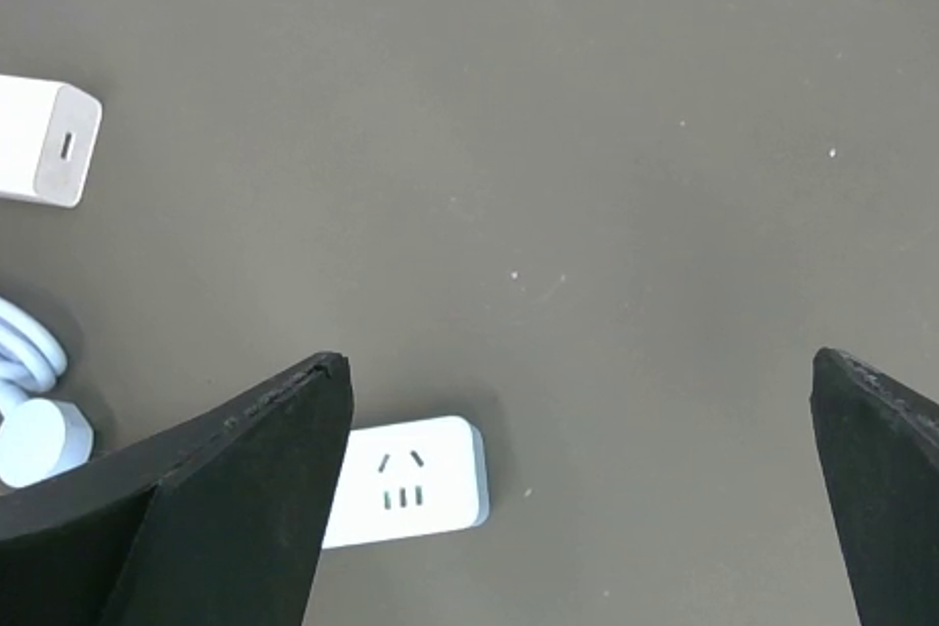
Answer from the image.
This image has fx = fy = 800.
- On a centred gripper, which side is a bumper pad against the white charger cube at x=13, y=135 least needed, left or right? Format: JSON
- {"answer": "right"}
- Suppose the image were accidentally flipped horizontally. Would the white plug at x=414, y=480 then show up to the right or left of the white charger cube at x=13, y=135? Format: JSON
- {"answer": "left"}
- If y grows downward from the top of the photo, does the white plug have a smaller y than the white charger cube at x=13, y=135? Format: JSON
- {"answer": "no"}
